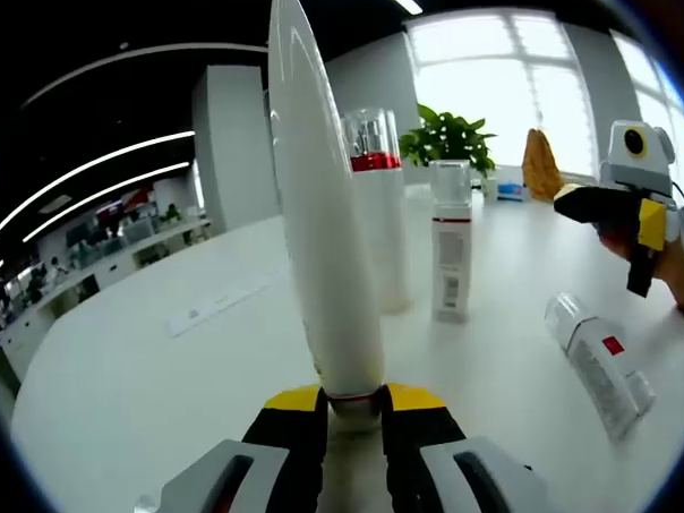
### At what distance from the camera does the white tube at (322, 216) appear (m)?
From the look of it, the white tube at (322, 216) is 0.066 m from the camera.

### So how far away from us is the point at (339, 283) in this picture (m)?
The depth of the point at (339, 283) is 0.070 m.

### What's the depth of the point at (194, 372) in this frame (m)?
The camera is separated from the point at (194, 372) by 0.154 m.

